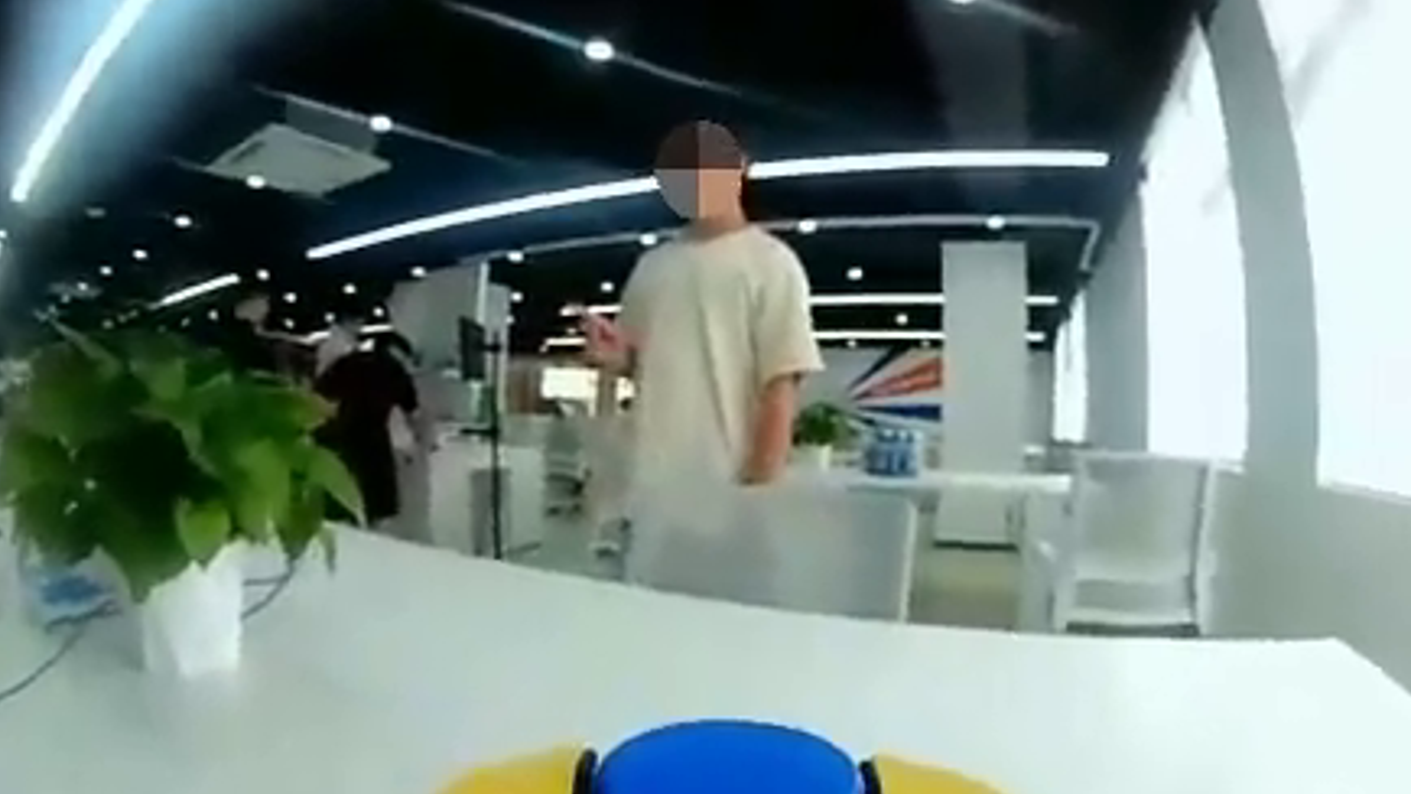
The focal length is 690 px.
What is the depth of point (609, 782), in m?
0.087
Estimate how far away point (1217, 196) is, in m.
2.330
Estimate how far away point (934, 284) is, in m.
5.297
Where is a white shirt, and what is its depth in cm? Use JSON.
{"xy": [713, 304], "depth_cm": 150.0}
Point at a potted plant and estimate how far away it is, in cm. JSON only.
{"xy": [151, 460], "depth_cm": 39.6}
